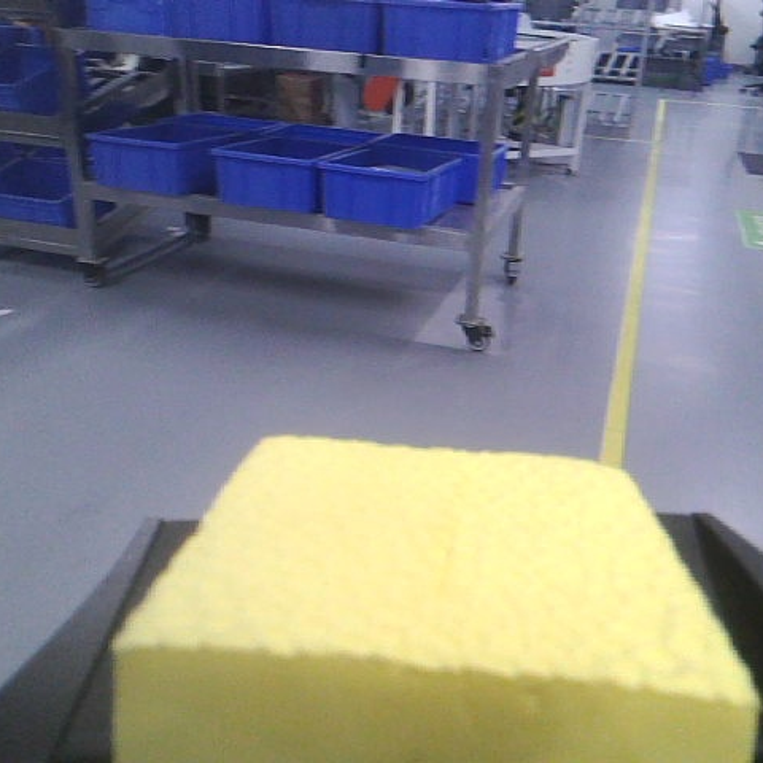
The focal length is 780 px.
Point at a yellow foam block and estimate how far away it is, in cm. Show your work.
Location: (444, 588)
Edge pixels: (145, 599), (706, 599)
Span in the image = 706 - 145 = 561 px
True span: about 5.9 cm
Distance from the camera = focal length * true span / span in the image = 780 * 5.9 / 561 = 8.2 cm
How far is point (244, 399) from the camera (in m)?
2.130
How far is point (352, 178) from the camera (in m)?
2.417
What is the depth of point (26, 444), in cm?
189.7
